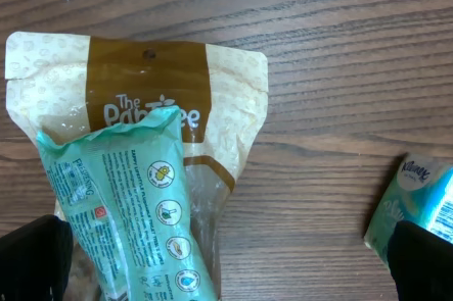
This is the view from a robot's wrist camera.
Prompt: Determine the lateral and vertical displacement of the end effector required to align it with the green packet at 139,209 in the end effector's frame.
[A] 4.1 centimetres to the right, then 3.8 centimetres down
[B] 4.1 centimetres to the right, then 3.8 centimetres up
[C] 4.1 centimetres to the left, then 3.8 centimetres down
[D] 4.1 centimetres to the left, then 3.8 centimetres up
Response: C

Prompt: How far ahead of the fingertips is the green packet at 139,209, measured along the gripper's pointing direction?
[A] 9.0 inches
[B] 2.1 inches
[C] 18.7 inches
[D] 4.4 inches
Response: B

